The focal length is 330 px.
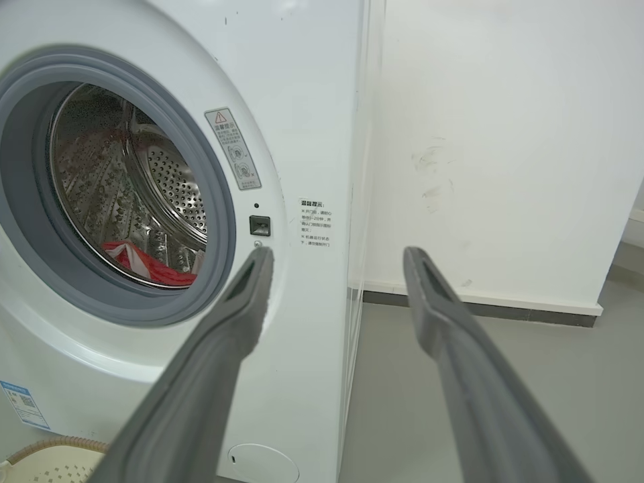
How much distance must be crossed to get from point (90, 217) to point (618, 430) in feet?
3.810

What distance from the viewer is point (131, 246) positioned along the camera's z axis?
0.653 m

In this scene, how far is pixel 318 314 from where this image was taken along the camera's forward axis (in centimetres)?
36.9

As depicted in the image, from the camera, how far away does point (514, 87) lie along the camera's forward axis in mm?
757

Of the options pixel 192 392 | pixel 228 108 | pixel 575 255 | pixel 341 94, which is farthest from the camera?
pixel 575 255

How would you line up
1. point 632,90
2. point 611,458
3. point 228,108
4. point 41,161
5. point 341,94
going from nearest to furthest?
1. point 341,94
2. point 228,108
3. point 41,161
4. point 611,458
5. point 632,90

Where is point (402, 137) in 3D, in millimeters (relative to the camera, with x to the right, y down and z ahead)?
(212, -276, 858)

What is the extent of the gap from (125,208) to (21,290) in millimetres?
296

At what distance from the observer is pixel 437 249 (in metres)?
0.948

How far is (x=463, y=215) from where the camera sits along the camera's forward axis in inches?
35.37

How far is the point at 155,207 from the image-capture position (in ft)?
2.672

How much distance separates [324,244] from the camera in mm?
333

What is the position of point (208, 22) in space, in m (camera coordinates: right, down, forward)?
(-0.094, -0.183, 0.271)

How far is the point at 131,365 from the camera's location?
0.492 meters

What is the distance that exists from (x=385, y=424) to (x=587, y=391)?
19.54 inches

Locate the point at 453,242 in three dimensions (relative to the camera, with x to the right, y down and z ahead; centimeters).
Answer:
(37.5, 0.2, 93.4)

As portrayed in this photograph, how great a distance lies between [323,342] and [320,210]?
0.161m

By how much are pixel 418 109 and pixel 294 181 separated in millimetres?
644

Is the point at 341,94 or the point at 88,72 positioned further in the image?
the point at 88,72

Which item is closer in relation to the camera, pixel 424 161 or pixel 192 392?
pixel 192 392

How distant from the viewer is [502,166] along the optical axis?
82.9cm

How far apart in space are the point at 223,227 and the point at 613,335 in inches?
44.85

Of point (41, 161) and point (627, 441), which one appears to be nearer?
point (41, 161)
